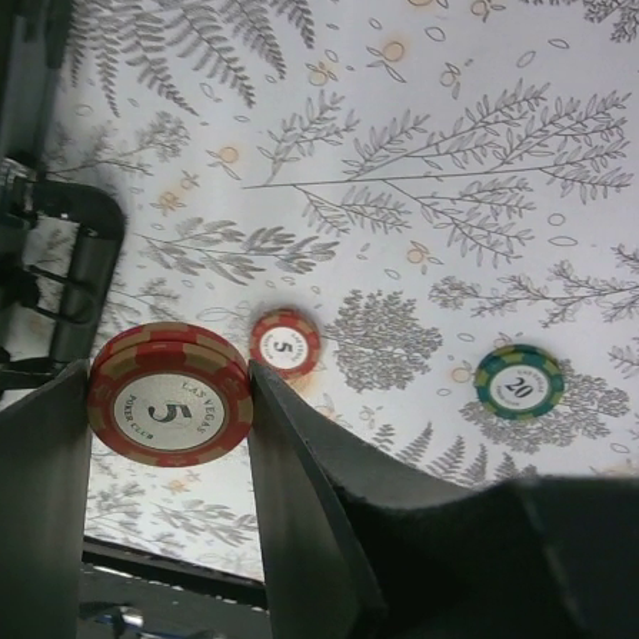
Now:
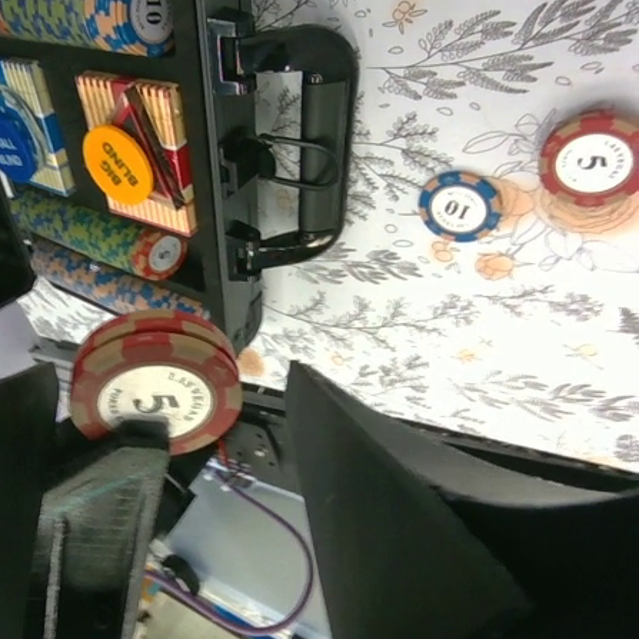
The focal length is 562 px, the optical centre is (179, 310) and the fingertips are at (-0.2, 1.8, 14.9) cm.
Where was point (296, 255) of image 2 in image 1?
[41, 381]
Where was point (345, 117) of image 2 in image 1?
[108, 269]
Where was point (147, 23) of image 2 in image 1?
out of view
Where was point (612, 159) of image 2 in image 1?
[295, 347]
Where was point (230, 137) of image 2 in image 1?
[1, 263]
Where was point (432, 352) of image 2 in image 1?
[148, 481]
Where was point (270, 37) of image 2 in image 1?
[59, 189]
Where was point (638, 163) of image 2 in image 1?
[309, 354]
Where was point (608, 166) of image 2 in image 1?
[292, 352]
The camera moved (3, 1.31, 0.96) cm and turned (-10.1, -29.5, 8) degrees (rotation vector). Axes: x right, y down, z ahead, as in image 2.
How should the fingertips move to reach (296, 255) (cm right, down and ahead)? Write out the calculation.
Same point in image 1: (41, 381)
Lens distortion: small
Corrected for the turn = (41, 381) rotated by (10.1, 29.5, -8) degrees = (341, 278)
Shift in x = 341 − 296 = 45 px
Pixels from centre = 341 − 179 = 162 px
Depth = (focal length × move right − pixels from centre × move ahead) ÷ shift = (562 × 3 − 162 × 0.96) ÷ 45 = (1686 − 155.52) ÷ 45 = 1530.48 ÷ 45 = 34.0 cm
Right of the camera = (x − centre x) × depth ÷ focal length = (296 − 179) × 34.0 ÷ 562 = 7.1 cm
Down from the camera = (y − centre y) × depth ÷ focal length = (255 − 310) × 34.0 ÷ 562 = -3.3 cm
From the fingertips = (right, down, depth) − fingertips = (7.1, -3.3, 34.0) − (-0.2, 1.8, 14.9) = (7.3, -5.1, 19.1) cm
If I closed now, would that point be between the fingertips? no
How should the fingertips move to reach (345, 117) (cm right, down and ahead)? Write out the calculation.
Same point in image 1: (108, 269)
Lens distortion: small
Corrected for the turn = (108, 269) rotated by (10.1, 29.5, -8) degrees = (398, 148)
Shift in x = 398 − 345 = 53 px
Pixels from centre = 398 − 179 = 219 px
Depth = (focal length × move right − pixels from centre × move ahead) ÷ shift = (562 × 3 − 219 × 0.96) ÷ 53 = (1686 − 210.24) ÷ 53 = 1475.76 ÷ 53 = 27.8 cm
Right of the camera = (x − centre x) × depth ÷ focal length = (345 − 179) × 27.8 ÷ 562 = 8.2 cm
Down from the camera = (y − centre y) × depth ÷ focal length = (117 − 310) × 27.8 ÷ 562 = -9.5 cm
From the fingertips = (right, down, depth) − fingertips = (8.2, -9.5, 27.8) − (-0.2, 1.8, 14.9) = (8.4, -11.3, 12.9) cm
If I closed now, would that point be between the fingertips? no
